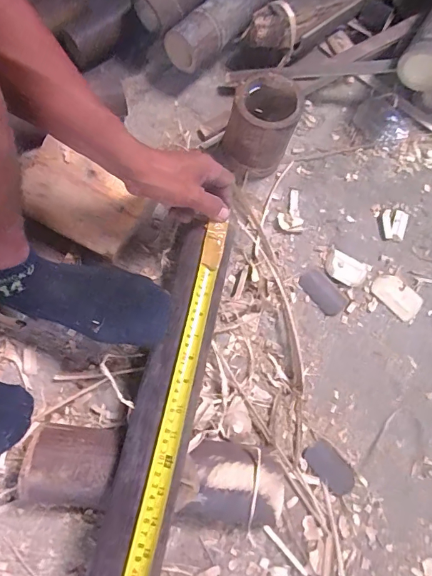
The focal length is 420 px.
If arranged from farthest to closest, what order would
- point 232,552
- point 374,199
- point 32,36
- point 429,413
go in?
point 374,199 → point 429,413 → point 232,552 → point 32,36

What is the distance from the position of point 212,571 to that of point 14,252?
0.41m

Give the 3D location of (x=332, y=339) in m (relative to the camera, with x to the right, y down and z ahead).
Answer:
(0.151, 0.066, 0.588)

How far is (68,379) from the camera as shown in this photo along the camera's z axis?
1.717 feet

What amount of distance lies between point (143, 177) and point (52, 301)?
0.16 meters

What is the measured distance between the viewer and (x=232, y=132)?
55.8cm

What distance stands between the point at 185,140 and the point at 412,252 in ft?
1.19

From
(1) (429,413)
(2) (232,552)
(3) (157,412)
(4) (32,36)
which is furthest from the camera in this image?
(1) (429,413)

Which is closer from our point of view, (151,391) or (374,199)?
(151,391)

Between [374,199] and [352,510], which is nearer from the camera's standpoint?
[352,510]

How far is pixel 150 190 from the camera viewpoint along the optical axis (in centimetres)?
45.5

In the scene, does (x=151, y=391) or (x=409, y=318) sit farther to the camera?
(x=409, y=318)

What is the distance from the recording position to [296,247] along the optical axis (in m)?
0.61

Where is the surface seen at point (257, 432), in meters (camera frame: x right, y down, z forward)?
(0.048, 0.176, 0.542)

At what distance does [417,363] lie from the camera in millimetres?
596

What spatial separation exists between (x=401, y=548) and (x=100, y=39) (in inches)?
30.83

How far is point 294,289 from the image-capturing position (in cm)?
59.6

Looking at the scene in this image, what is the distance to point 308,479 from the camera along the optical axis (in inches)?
21.18

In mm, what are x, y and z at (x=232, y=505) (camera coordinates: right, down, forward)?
(14, 230, 470)

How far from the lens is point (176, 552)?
500 millimetres

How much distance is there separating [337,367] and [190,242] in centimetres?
25.4

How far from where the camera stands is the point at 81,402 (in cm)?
52.3

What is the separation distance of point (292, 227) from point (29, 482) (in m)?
0.46
